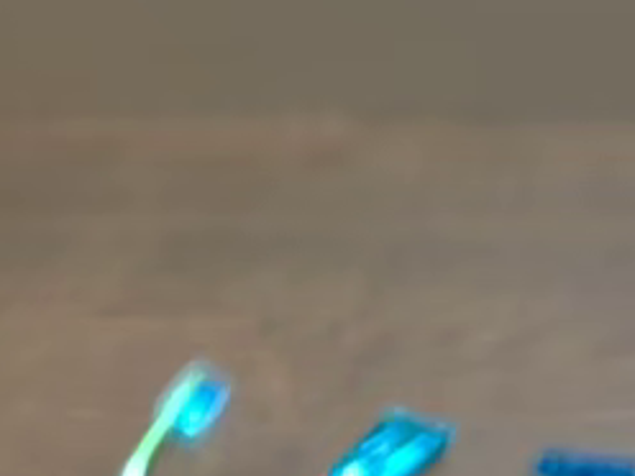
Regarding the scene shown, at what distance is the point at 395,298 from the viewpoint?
443 millimetres

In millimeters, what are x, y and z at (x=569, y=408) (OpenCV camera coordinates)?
(108, 74, 373)

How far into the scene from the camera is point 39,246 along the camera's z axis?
0.494m

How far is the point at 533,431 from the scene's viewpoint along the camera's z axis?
0.363 m

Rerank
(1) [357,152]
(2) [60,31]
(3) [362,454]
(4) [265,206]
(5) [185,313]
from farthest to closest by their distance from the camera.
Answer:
(2) [60,31]
(1) [357,152]
(4) [265,206]
(5) [185,313]
(3) [362,454]

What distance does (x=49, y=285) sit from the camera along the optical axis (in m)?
0.460

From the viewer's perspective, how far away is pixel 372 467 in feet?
1.075

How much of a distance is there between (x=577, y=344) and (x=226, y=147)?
0.287 m

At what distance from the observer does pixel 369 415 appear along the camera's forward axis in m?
0.372

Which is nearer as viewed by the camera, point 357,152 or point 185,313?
point 185,313

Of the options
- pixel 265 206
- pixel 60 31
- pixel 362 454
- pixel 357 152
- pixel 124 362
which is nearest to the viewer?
pixel 362 454

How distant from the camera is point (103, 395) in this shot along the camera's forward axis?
38.5 cm

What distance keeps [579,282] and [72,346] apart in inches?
10.42

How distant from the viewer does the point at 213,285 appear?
456 mm

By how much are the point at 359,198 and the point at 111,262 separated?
159 mm

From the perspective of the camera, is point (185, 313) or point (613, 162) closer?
point (185, 313)

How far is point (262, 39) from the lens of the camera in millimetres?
603

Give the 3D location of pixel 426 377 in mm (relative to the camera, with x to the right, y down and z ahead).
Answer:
(49, 64, 392)

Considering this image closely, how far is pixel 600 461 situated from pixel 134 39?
439mm

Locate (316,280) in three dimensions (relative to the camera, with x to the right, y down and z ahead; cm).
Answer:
(-0.2, 2.3, 45.8)

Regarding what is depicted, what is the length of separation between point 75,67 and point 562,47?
1.174 feet

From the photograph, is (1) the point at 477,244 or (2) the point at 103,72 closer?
(1) the point at 477,244

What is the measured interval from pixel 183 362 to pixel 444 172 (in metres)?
0.233
